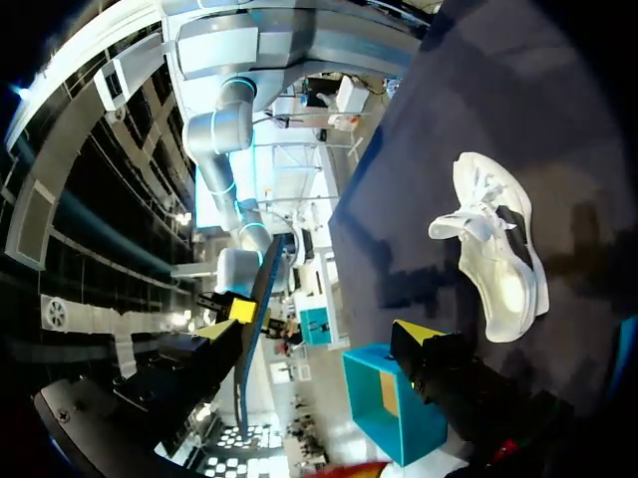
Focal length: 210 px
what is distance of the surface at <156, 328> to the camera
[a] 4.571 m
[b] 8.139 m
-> a
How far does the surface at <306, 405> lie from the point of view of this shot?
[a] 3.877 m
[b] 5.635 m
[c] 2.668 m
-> b
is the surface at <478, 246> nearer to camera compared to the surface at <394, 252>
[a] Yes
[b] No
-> a
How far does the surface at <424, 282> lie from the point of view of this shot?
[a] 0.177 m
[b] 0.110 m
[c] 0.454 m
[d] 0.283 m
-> c
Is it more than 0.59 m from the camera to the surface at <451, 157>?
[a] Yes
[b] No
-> b
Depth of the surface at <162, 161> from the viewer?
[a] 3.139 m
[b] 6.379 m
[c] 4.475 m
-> c
